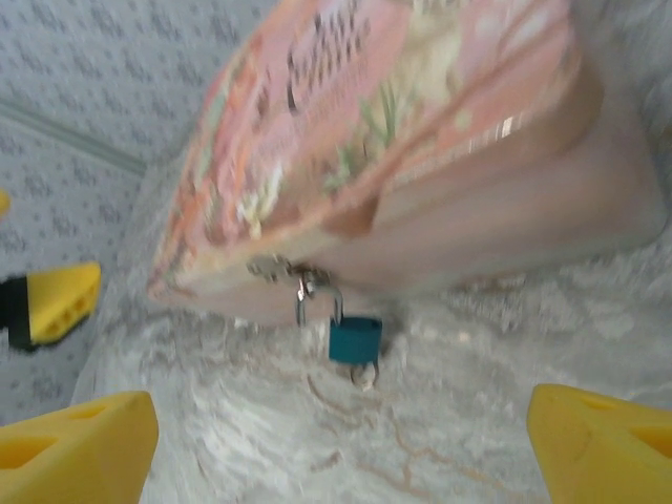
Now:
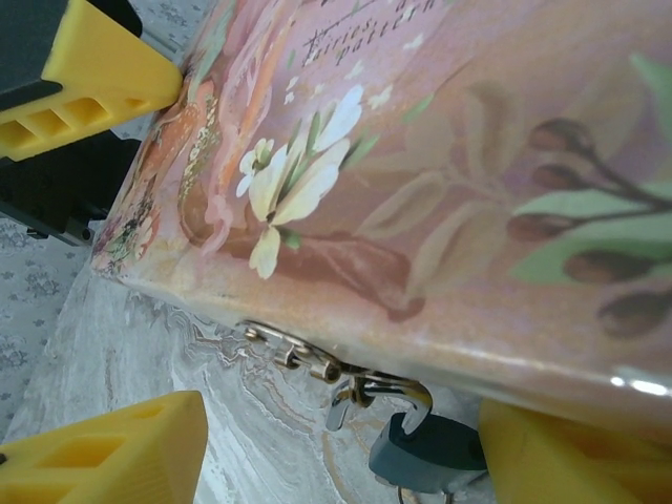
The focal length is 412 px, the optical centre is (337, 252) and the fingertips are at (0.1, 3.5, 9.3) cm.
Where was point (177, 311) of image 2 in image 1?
[190, 355]
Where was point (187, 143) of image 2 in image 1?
[202, 210]
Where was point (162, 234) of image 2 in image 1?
[201, 251]
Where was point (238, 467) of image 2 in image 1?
[257, 428]
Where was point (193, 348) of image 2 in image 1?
[208, 373]
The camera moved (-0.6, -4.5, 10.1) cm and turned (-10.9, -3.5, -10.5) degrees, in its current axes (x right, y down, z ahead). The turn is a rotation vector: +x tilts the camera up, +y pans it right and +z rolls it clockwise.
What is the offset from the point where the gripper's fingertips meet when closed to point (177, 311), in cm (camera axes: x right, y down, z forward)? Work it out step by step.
Same point in image 1: (190, 355)
Lens distortion: small
Corrected for the turn = (190, 355) rotated by (10.9, 3.5, 10.5) degrees = (212, 249)
Parallax in y = 249 - 311 = -62 px
Pixels from centre = 249 - 252 = -3 px
Depth = (focal length × move down - pixels from centre × move ahead) / parallax = (412 × (-4.5) - (-3) × 10.1) / (-62) = (-1854 - (-30.3)) / (-62) = -1823.7 / (-62) = 29.4 cm
Right of the camera = (x - centre x) × depth / focal length = (177 - 337) × 29.4 / 412 = -11.4 cm
Down from the camera = (y - centre y) × depth / focal length = (311 - 252) × 29.4 / 412 = 4.2 cm
From the fingertips = (right, down, depth) - fingertips = (-11.4, 4.2, 29.4) - (0.1, 3.5, 9.3) = (-11.5, 0.7, 20.1) cm
Would closing now pinch that exact spot? no
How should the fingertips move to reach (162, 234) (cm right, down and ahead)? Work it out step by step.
Same point in image 1: (201, 251)
Lens distortion: small
Corrected for the turn = (201, 251) rotated by (10.9, 3.5, 10.5) degrees = (235, 150)
Parallax in y = 150 - 234 = -84 px
Pixels from centre = 150 - 252 = -102 px
Depth = (focal length × move down - pixels from centre × move ahead) / parallax = (412 × (-4.5) - (-102) × 10.1) / (-84) = (-1854 - (-1030.2)) / (-84) = -823.8 / (-84) = 9.8 cm
Right of the camera = (x - centre x) × depth / focal length = (162 - 337) × 9.8 / 412 = -4.2 cm
Down from the camera = (y - centre y) × depth / focal length = (234 - 252) × 9.8 / 412 = -0.4 cm
From the fingertips = (right, down, depth) - fingertips = (-4.2, -0.4, 9.8) - (0.1, 3.5, 9.3) = (-4.3, -3.9, 0.5) cm
Would closing now pinch that exact spot? no
